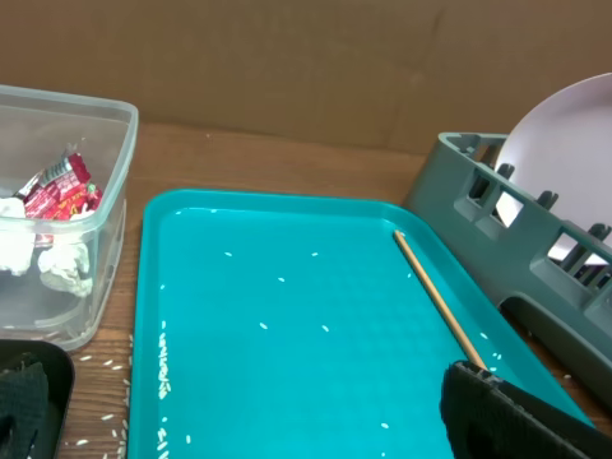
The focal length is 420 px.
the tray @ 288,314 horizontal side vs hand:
right
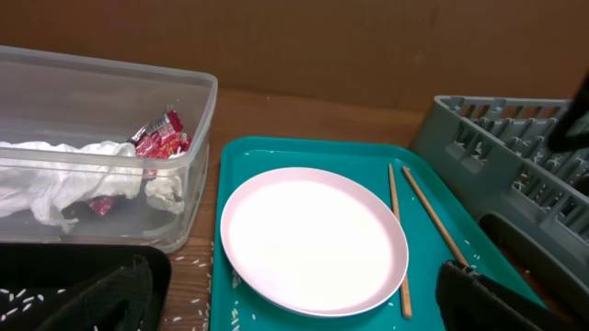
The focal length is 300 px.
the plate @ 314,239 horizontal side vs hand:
right
